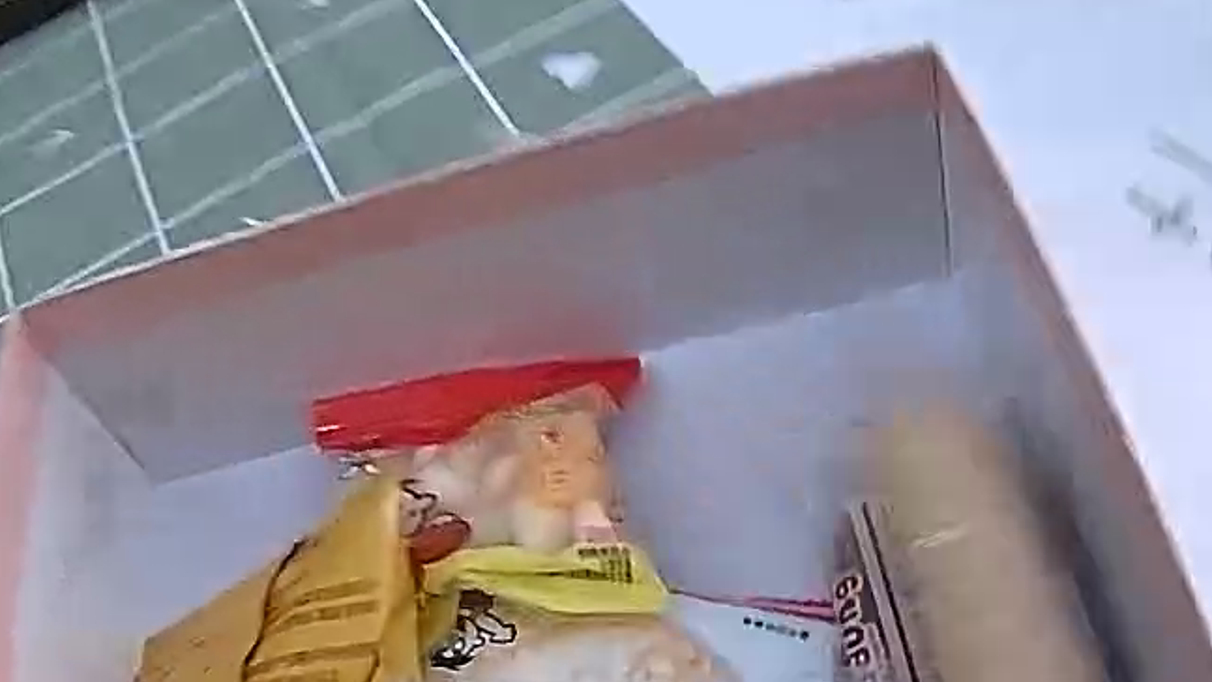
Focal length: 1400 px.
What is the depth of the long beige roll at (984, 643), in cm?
22.5
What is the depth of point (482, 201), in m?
0.268
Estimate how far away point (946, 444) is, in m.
0.239
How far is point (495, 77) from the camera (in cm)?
38.5
